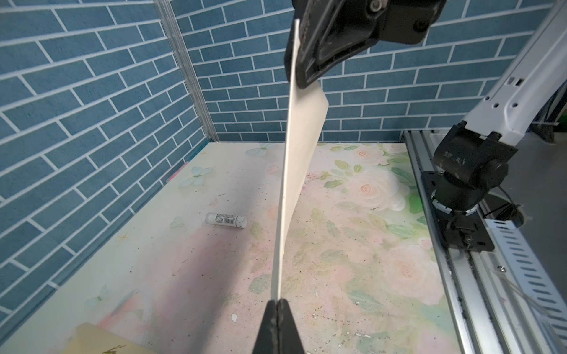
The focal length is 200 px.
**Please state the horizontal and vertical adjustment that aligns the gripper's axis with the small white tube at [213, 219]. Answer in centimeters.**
14.2 centimeters left, 17.3 centimeters down

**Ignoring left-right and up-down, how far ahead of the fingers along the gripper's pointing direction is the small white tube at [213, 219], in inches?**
13.1 inches

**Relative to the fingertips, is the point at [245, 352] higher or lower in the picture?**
lower

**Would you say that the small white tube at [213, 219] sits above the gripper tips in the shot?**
yes

